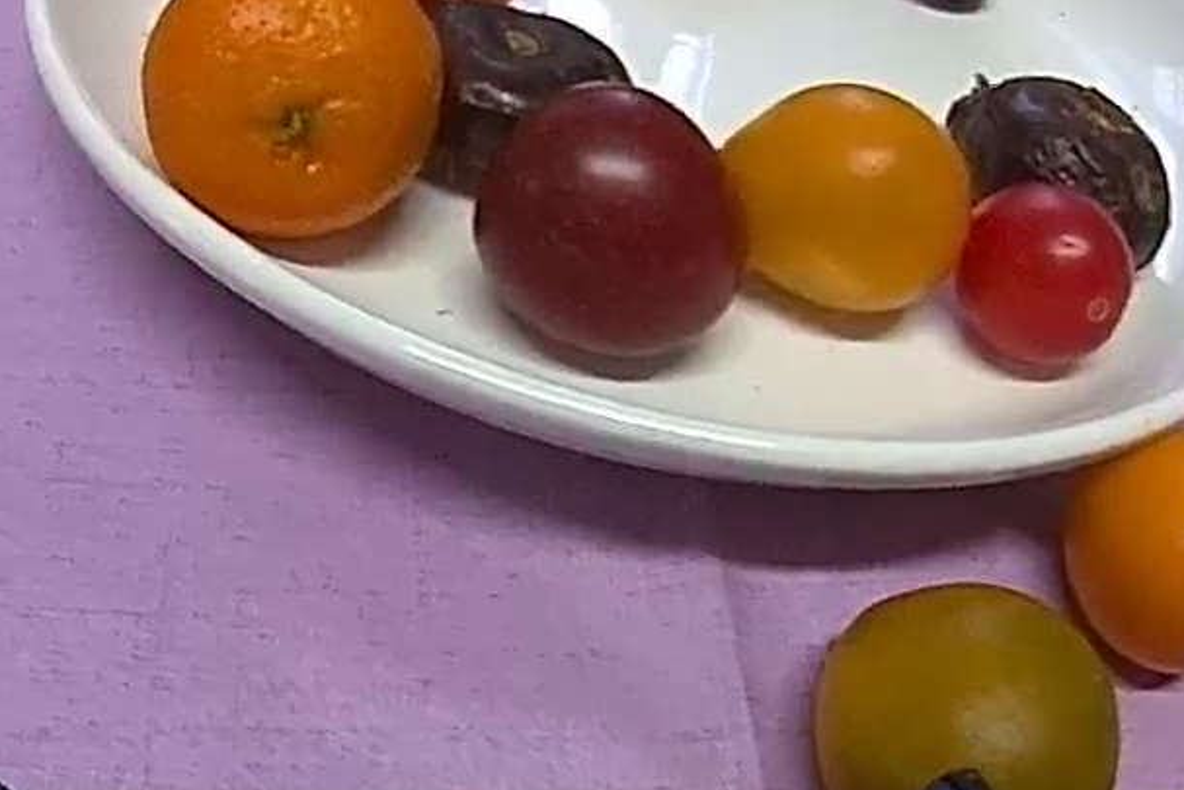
> Width of the dark purple round fruit at 605,227 greater than 8 cm? Return a boolean.
False
> Guess how far the dark purple round fruit at 605,227 is from the lens.
15.7 cm.
> how far away is the white plate at 748,16 from the dark purple round fruit at 605,227
12.1 cm.
